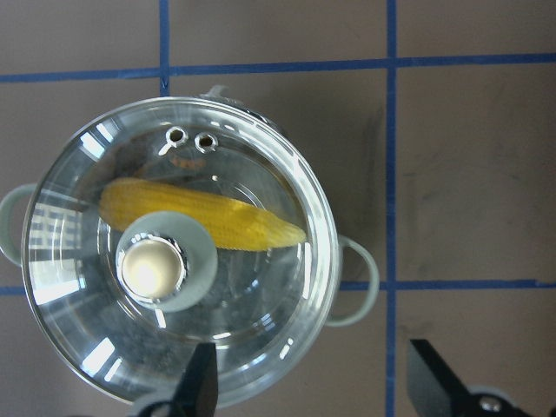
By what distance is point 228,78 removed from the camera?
1.405 ft

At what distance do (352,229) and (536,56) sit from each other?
261mm

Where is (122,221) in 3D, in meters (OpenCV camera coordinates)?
(-0.137, 0.013, 0.343)

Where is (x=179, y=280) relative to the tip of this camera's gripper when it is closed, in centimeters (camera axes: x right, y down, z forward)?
(-7.3, -1.6, 8.1)

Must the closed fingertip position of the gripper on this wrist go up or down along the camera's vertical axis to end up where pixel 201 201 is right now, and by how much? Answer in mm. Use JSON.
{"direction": "up", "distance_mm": 64}

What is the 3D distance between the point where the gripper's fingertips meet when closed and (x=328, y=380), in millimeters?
309

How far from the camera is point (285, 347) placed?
0.305 m

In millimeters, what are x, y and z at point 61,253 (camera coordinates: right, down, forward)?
(-179, 38, 324)

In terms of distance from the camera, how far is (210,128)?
1.021 feet

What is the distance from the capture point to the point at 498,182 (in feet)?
1.377

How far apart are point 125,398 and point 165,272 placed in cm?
14.0

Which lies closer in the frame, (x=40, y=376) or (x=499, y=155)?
(x=499, y=155)

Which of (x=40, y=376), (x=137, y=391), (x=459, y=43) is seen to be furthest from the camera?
(x=40, y=376)

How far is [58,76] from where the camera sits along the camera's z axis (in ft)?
1.433

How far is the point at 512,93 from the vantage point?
415 mm

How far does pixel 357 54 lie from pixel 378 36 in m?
0.028

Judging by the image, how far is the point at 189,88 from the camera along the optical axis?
0.431m

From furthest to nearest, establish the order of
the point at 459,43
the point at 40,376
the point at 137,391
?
the point at 40,376, the point at 459,43, the point at 137,391

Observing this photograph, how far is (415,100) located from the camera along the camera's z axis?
0.420 metres

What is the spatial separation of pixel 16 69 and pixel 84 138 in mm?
222

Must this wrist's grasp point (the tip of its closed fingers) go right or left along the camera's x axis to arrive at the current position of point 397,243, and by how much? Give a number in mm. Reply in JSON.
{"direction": "right", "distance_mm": 111}

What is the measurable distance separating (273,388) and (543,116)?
407 millimetres

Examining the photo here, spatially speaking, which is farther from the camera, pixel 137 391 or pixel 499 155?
pixel 499 155

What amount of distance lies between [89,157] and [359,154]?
0.258 m

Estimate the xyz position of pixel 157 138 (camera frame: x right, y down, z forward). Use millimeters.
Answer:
(-102, -55, 325)

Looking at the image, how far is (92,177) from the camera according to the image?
0.325 metres
